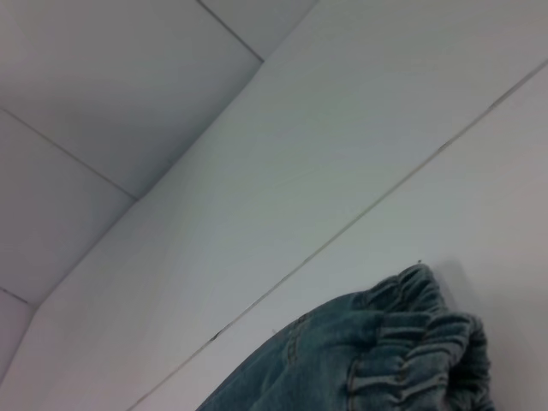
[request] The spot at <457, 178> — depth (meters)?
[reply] approximately 0.344m
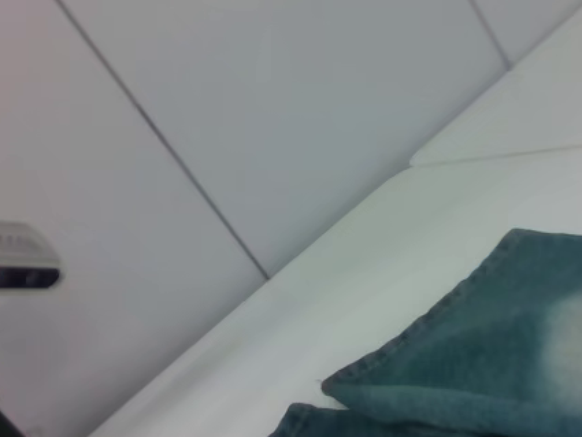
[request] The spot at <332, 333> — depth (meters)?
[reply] approximately 0.657m
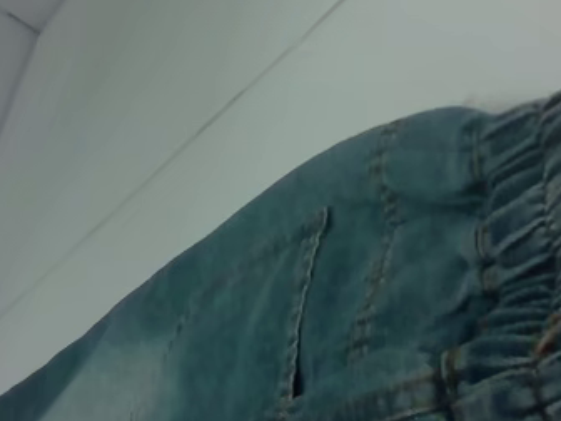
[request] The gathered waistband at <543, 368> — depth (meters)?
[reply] approximately 0.249m
